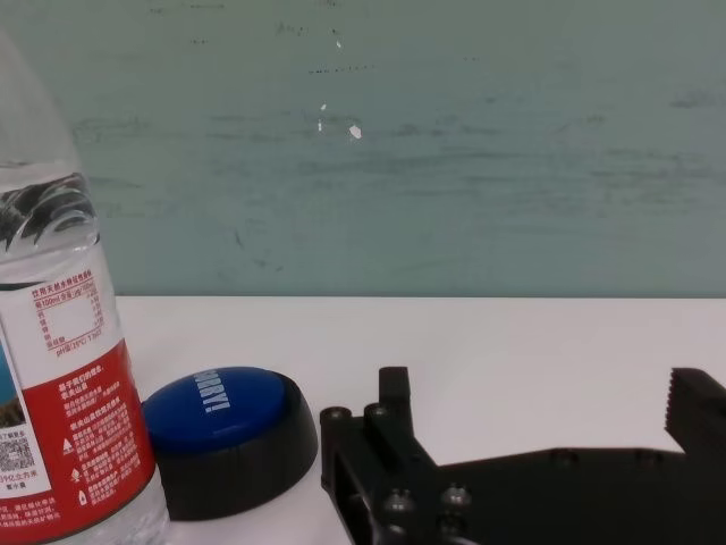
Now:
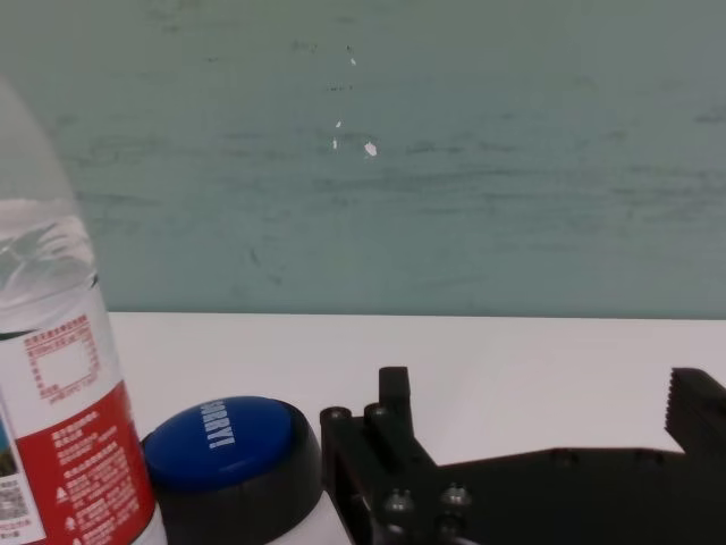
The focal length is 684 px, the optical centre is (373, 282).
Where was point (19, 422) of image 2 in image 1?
[26, 373]
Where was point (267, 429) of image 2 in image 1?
[261, 395]
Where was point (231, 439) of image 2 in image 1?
[227, 404]
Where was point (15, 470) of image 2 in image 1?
[22, 421]
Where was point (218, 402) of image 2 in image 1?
[211, 371]
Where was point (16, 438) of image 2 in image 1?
[23, 389]
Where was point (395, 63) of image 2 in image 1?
[379, 46]
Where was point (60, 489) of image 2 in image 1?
[66, 441]
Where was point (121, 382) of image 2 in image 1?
[123, 340]
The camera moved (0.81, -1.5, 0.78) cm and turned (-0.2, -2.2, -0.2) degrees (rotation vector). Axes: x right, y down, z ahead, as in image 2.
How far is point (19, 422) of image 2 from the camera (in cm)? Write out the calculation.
In image 1: (26, 373)
Lens distortion: small
With the camera's turn undone = (26, 373) rotated by (0.2, 2.2, 0.2) degrees = (58, 368)
Parallax in y = 368 − 422 = -54 px
Pixels from centre = 368 − 282 = 86 px
Depth = (focal length × move down − pixels from centre × move ahead) / parallax = (684 × (-1.5) − 86 × 0.78) / (-54) = (-1026 − 67.08) / (-54) = -1093.08 / (-54) = 20.2 cm
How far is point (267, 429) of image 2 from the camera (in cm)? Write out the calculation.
In image 1: (261, 395)
Lens distortion: small
With the camera's turn undone = (261, 395) rotated by (0.2, 2.2, 0.2) degrees = (287, 392)
Parallax in y = 392 − 429 = -37 px
Pixels from centre = 392 − 282 = 110 px
Depth = (focal length × move down − pixels from centre × move ahead) / parallax = (684 × (-1.5) − 110 × 0.78) / (-37) = (-1026 − 85.8) / (-37) = -1111.8 / (-37) = 30.0 cm
